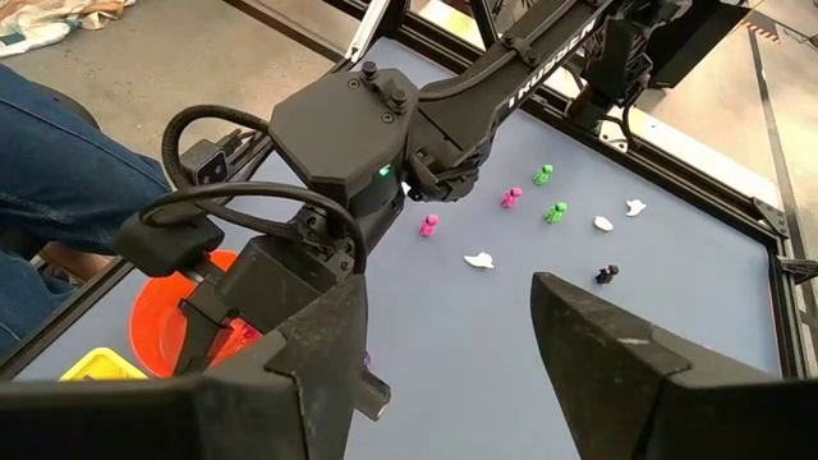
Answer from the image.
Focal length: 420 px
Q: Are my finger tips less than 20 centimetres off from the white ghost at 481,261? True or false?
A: false
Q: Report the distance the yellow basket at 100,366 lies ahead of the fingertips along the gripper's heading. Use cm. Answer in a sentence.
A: Counting only the direction the gripper points, the yellow basket at 100,366 is ahead of the jaw tips by 14.9 centimetres.
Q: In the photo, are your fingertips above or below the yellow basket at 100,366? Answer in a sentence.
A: The fingertips appear above the yellow basket at 100,366 in the photo.
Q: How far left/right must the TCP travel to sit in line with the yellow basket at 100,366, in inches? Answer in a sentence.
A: Centering the tool tip on the yellow basket at 100,366 calls for a sideways translation of 9.2 inches to the left.
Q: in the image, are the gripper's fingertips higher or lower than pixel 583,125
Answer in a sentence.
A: In the image, the gripper's fingertips appear lower than pixel 583,125.
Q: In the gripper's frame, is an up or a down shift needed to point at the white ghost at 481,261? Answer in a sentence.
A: For pointing at the white ghost at 481,261, the required vertical shift in gripper coordinates is down.
